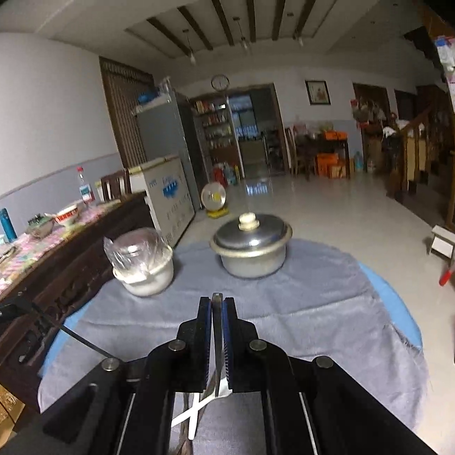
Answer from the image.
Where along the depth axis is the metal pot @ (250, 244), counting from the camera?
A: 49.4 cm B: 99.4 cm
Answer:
A
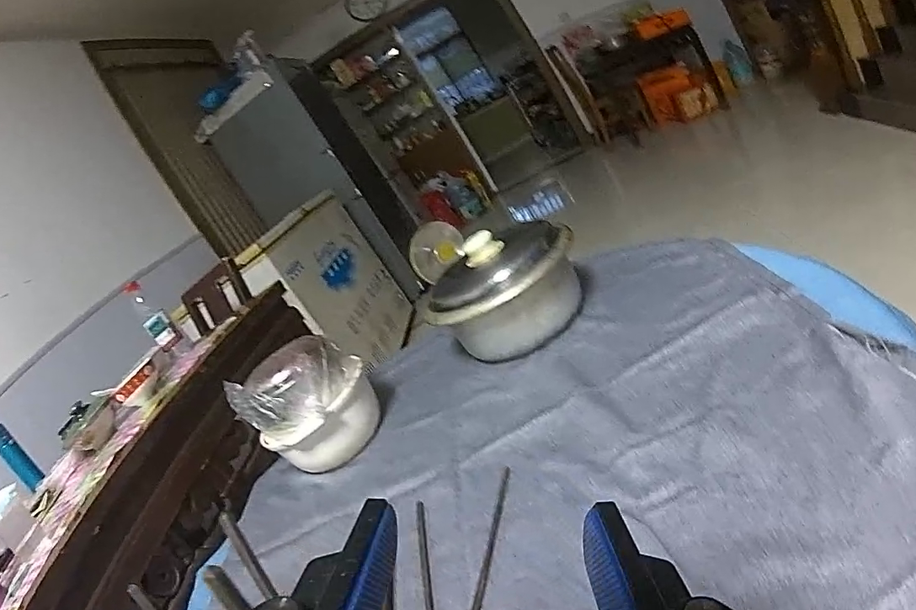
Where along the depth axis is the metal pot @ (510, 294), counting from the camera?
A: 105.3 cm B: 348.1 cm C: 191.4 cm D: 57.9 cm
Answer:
D
